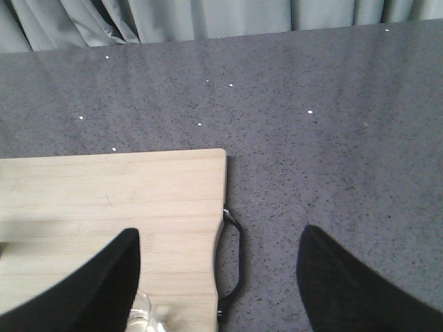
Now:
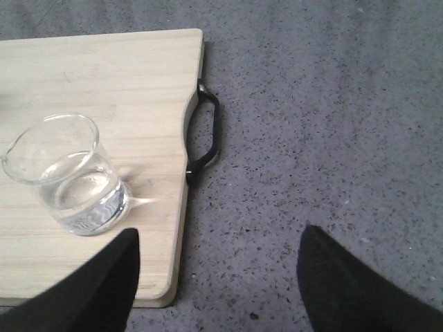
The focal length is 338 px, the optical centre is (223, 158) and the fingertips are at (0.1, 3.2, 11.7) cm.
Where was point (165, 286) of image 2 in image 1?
out of view
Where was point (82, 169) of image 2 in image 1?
out of view
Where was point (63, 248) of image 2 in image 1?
out of view
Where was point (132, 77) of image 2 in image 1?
[166, 203]
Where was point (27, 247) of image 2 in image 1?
out of view
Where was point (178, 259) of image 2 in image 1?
out of view
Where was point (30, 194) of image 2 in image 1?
out of view
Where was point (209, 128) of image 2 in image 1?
[234, 255]
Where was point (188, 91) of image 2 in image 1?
[216, 220]
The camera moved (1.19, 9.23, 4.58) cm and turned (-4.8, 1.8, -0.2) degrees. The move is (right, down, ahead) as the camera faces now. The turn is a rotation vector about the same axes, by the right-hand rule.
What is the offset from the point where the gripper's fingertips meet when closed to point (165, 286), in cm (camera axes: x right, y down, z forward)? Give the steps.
In image 1: out of view, so can't triangulate
Estimated depth ≈ 18.7 cm
Right of the camera = (x - centre x) * depth / focal length = (165 - 223) * 18.7 / 338 = -3.2 cm
Down from the camera = (y - centre y) * depth / focal length = (286 - 158) * 18.7 / 338 = 7.1 cm
Offset = (right, down, depth) - fingertips = (-3.2, 7.1, 18.7) - (0.1, 3.2, 11.7) = (-3.3, 3.9, 7.0) cm
If I closed now, would that point be between the fingertips? no
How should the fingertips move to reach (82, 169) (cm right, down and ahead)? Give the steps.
In image 1: out of view, so can't triangulate
Estimated depth ≈ 17.3 cm
Right of the camera = (x - centre x) * depth / focal length = (82 - 223) * 17.3 / 338 = -7.2 cm
Down from the camera = (y - centre y) * depth / focal length = (169 - 158) * 17.3 / 338 = 0.6 cm
Offset = (right, down, depth) - fingertips = (-7.2, 0.6, 17.3) - (0.1, 3.2, 11.7) = (-7.3, -2.6, 5.6) cm
If I closed now, would that point be between the fingertips? no
